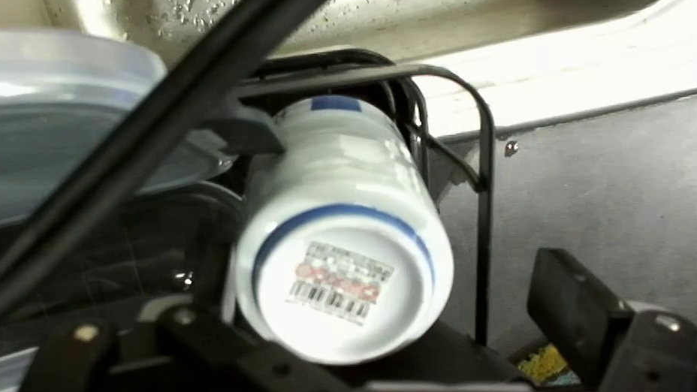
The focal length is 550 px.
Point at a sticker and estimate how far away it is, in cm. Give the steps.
Location: (342, 278)
Edges: (295, 268), (378, 296)
Size in pixels = √((378 - 295)² + (296 - 268)²) = 88 px
Real size ≈ 2.8 cm
Distance = focal length · real size / size in pixels = 550 · 2.8 / 88 = 17.5 cm
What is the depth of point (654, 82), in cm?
28.2
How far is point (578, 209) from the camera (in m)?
0.319
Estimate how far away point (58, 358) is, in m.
0.099
